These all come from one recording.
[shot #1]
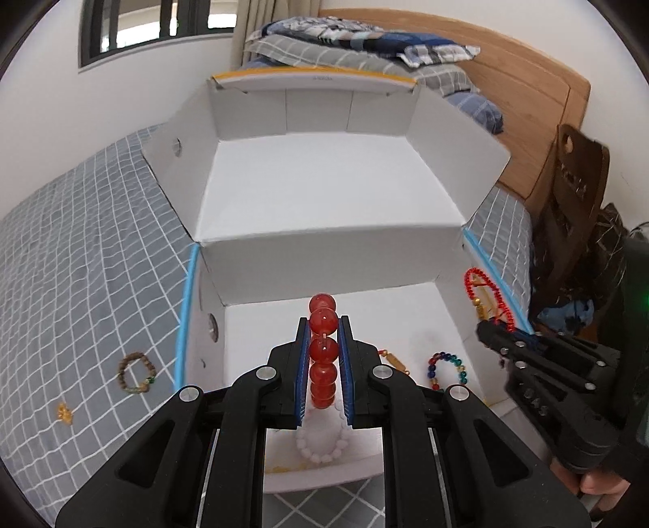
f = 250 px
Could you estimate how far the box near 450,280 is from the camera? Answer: 0.334m.
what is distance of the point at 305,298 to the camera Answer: 0.339m.
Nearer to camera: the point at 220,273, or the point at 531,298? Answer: The point at 220,273.
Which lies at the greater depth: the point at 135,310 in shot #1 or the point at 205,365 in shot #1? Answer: The point at 135,310 in shot #1.
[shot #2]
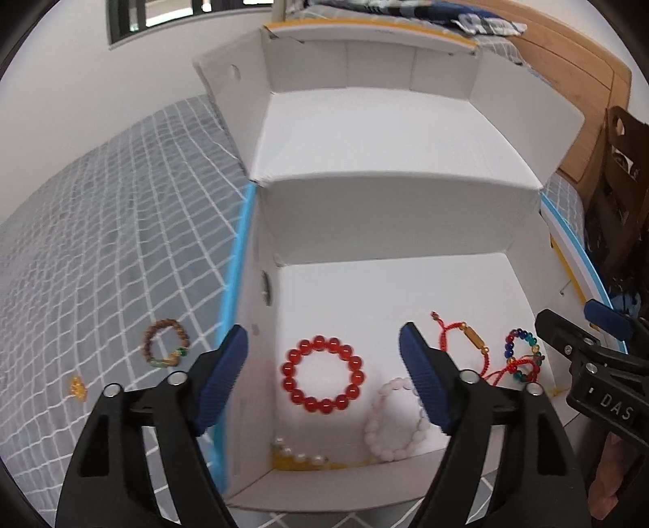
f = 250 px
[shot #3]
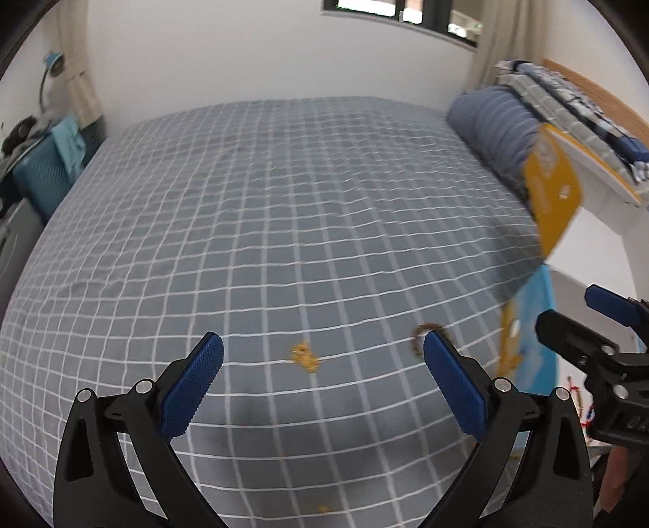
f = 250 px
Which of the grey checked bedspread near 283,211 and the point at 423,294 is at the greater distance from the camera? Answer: The grey checked bedspread near 283,211.
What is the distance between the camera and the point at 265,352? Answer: 0.270m.
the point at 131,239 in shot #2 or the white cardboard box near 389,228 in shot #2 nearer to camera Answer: The white cardboard box near 389,228 in shot #2.
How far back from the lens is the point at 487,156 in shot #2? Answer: 0.223m.
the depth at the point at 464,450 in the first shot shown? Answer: 0.041m.
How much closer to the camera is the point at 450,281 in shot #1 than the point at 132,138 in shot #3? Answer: 0.298m.
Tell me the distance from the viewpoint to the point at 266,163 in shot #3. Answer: 0.569m.
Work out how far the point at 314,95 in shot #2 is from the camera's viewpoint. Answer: 0.293m.
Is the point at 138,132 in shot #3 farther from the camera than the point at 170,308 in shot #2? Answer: Yes.
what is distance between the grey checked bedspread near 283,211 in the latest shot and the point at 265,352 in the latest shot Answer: 0.270m.
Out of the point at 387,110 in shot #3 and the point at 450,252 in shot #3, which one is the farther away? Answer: The point at 387,110 in shot #3.
